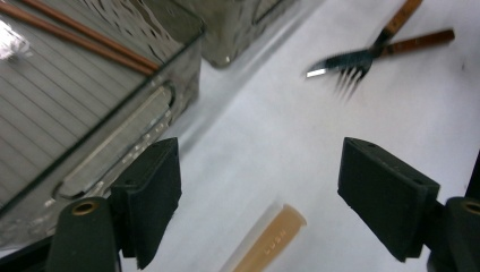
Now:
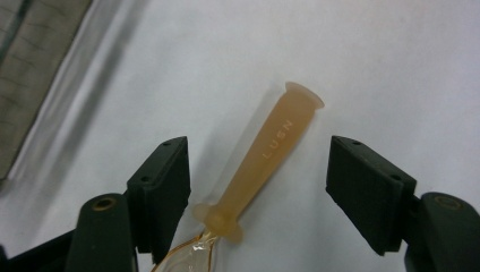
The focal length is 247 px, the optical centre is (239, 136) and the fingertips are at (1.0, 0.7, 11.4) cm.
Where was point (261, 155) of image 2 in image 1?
[262, 250]
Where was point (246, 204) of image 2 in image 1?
out of view
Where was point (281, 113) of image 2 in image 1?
[278, 224]
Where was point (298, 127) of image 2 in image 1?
[288, 236]
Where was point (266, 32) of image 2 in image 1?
[276, 167]
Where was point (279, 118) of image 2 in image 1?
[277, 227]
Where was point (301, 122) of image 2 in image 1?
[291, 233]
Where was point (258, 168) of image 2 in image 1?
[258, 260]
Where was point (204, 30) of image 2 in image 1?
[237, 156]
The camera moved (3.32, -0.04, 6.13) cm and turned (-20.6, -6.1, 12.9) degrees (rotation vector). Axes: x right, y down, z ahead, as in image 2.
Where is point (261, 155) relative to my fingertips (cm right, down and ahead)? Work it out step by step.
Same point in image 1: (262, 250)
Lens distortion: small
With the camera's turn undone = (262, 250) rotated by (20.6, 6.1, -12.9) degrees = (300, 146)
Parallax in x = 300 − 261 = 39 px
Pixels from centre = 300 − 239 = 61 px
Depth = (focal length × move right − pixels from centre × move ahead) / parallax = (247 × 3.32 − 61 × 6.13) / 39 = (820.04 − 373.93) / 39 = 446.11 / 39 = 11.4 cm
Right of the camera = (x − centre x) × depth / focal length = (261 − 239) × 11.4 / 247 = 1.0 cm
Down from the camera = (y − centre y) × depth / focal length = (155 − 136) × 11.4 / 247 = 0.9 cm
From the fingertips = (right, down, depth) − fingertips = (1.0, 0.9, 11.4) − (1.0, 0.7, 11.4) = (0.0, 0.2, 0.0) cm
Would closing now pinch that exact spot? yes
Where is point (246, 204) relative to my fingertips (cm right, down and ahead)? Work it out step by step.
Same point in image 1: out of view, so can't triangulate
Depth by eye ≈ 12.1 cm
Right of the camera = (x − centre x) × depth / focal length = (246 − 239) × 12.1 / 247 = 0.3 cm
Down from the camera = (y − centre y) × depth / focal length = (204 − 136) × 12.1 / 247 = 3.3 cm
From the fingertips = (right, down, depth) − fingertips = (0.3, 3.3, 12.1) − (1.0, 0.7, 11.4) = (-0.7, 2.6, 0.7) cm
Would closing now pinch that exact spot? no
